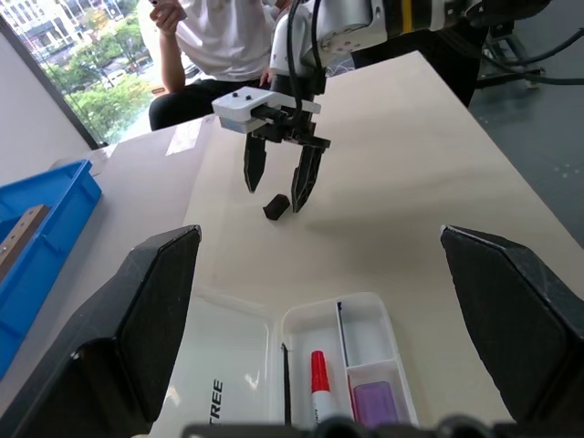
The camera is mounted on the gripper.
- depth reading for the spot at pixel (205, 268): 15.8 inches
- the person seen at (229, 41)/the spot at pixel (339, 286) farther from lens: the person seen at (229, 41)
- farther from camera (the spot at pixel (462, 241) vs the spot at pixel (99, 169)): the spot at pixel (99, 169)
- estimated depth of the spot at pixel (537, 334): 2.5 inches
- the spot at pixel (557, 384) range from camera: 2.4 inches
